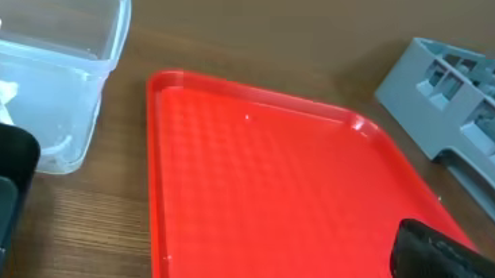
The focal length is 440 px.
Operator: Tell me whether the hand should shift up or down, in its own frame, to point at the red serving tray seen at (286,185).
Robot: down
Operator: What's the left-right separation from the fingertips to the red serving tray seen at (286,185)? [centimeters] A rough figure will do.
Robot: 10 centimeters right
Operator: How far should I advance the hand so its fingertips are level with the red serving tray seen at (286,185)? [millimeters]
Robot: 256 millimeters
